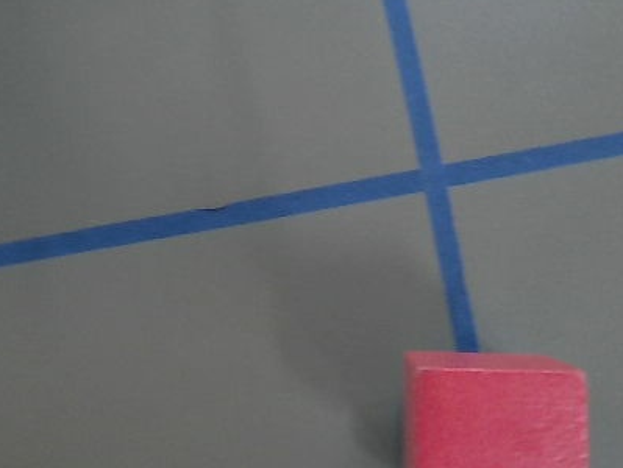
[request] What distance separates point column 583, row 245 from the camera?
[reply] Roughly 33.4 centimeters
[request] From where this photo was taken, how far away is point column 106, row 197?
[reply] Roughly 34.6 centimeters
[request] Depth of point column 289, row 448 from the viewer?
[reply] Roughly 33.6 centimeters
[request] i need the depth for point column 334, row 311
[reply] Roughly 33.8 centimeters
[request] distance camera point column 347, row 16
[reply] Roughly 34.5 centimeters
